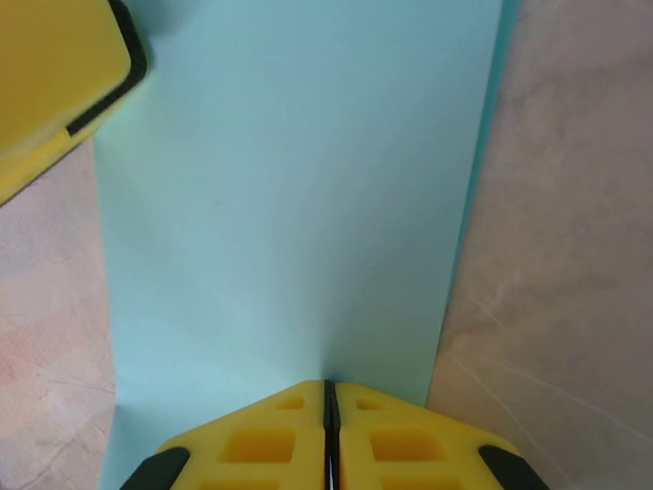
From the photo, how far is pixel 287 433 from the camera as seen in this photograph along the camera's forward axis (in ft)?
0.227

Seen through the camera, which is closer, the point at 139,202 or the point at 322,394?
the point at 322,394

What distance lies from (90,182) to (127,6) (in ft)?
0.162

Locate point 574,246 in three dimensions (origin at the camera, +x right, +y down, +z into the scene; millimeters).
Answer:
(34, 0, 56)

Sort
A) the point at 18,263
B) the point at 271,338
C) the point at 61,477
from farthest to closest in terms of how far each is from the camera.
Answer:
the point at 61,477
the point at 18,263
the point at 271,338

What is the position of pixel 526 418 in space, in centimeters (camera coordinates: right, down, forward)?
(3.3, 2.9, 6.9)

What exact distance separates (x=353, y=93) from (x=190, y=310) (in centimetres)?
7.1

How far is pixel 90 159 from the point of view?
0.362 feet

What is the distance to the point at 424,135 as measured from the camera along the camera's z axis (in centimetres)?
6.2

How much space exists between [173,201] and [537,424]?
86 millimetres

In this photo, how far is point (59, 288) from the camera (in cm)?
14.9

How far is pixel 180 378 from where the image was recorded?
12.4 cm

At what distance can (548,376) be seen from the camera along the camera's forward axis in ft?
0.212

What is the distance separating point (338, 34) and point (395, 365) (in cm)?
5.9

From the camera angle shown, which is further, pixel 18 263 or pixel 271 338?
pixel 18 263

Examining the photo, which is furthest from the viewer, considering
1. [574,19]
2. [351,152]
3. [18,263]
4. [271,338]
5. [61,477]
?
[61,477]

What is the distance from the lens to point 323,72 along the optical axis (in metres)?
0.067

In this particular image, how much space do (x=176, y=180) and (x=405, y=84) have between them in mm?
57

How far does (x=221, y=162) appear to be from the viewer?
85mm

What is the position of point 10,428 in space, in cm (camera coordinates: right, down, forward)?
(-19.8, 11.5, 26.0)

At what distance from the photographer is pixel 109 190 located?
11.1cm

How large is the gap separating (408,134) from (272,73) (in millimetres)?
27
